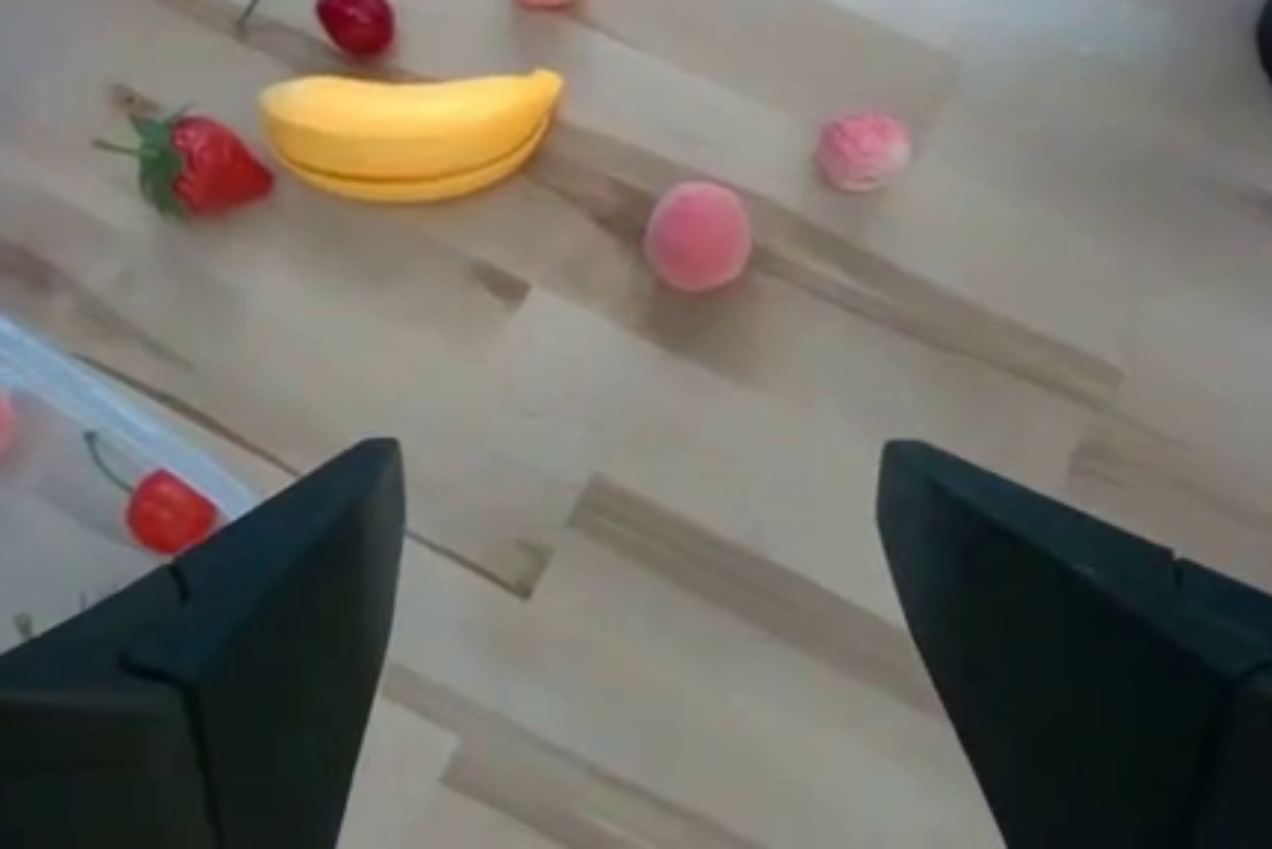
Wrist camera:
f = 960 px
Q: Pick the red strawberry at (207, 174) as your reference: is the smooth pink ball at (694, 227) to the left or to the right in the frame?
A: right
Q: Horizontal direction for moving the smooth pink ball to the banana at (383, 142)? (left/right)
A: left
Q: Is the banana too wide for gripper fingers that max out at 6.8 centimeters? Yes or no?
A: No.
Q: Is the smooth pink ball wider than 1 centimeter in width? Yes or no?
A: Yes.
